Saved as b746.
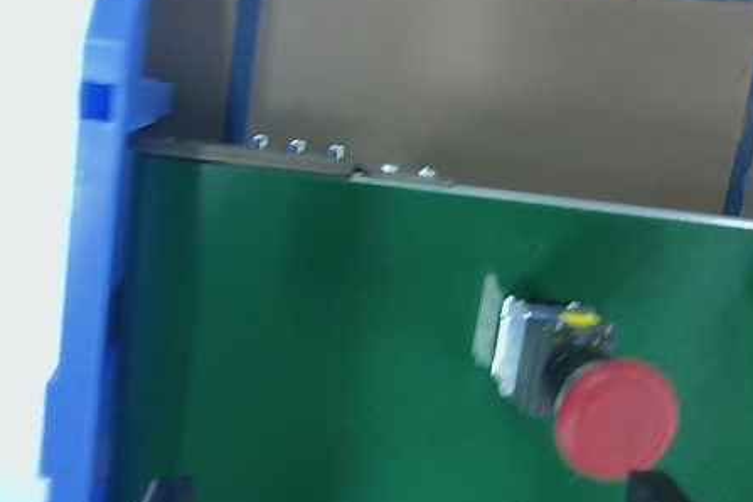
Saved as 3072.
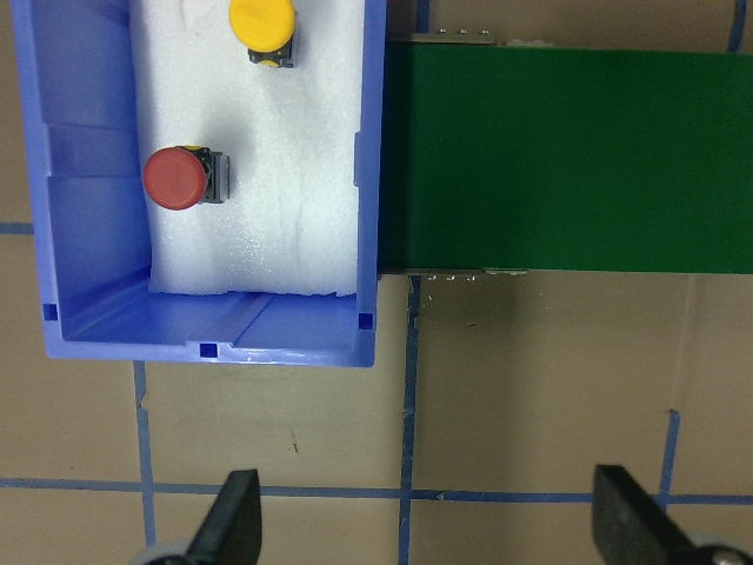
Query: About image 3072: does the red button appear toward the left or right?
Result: left
